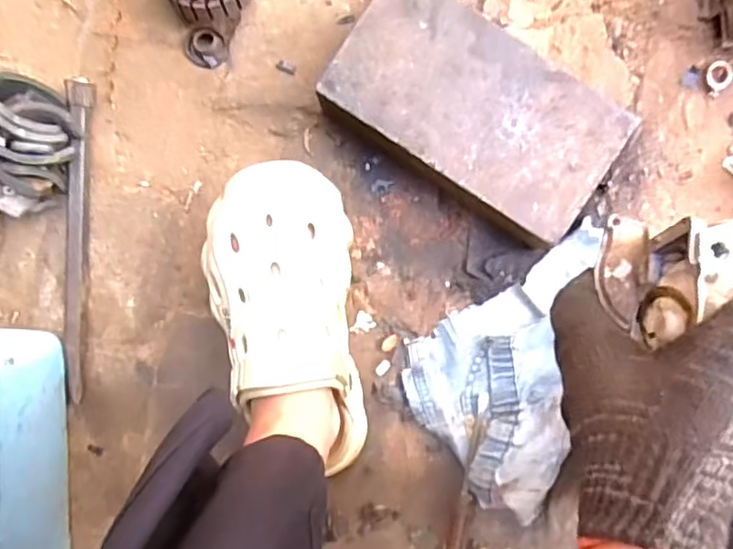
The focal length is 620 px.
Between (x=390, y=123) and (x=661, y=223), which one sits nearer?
(x=390, y=123)

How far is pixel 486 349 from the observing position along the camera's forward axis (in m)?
0.55

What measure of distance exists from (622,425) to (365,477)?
35.9 centimetres

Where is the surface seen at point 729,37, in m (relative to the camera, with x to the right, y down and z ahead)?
(0.296, -0.194, 0.505)

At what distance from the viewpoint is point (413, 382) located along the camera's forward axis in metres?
0.55

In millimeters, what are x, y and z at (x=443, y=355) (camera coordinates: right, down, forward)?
(68, 72, 553)

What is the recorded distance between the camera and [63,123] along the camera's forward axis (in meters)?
0.50

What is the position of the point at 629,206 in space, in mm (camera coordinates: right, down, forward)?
(229, -59, 540)

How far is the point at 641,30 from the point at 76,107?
1.585ft

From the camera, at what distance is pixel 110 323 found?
0.55m

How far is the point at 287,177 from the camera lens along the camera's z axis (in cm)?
43.4

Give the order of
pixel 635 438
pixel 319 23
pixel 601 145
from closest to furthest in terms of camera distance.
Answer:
pixel 635 438 → pixel 601 145 → pixel 319 23

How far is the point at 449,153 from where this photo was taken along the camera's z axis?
479mm

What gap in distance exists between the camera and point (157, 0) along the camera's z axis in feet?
1.71

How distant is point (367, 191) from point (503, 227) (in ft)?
0.40

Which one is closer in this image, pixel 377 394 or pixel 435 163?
pixel 435 163

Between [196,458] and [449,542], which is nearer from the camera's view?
[196,458]

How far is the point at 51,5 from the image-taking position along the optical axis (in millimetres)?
527

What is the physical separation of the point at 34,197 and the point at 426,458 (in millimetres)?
404

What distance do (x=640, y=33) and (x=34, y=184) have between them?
0.52 metres

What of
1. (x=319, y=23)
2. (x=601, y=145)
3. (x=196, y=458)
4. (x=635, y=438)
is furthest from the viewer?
(x=319, y=23)

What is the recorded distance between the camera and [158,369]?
0.56 meters

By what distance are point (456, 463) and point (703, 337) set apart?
0.36 m
